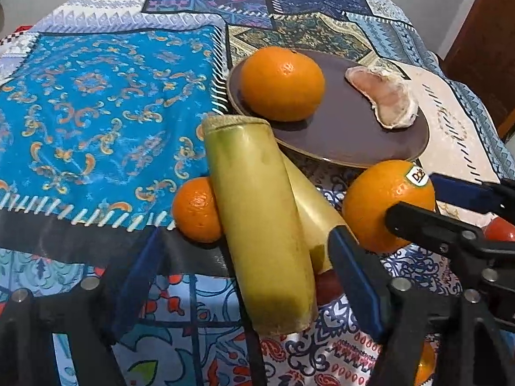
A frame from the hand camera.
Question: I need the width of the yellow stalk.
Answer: 36 millimetres.

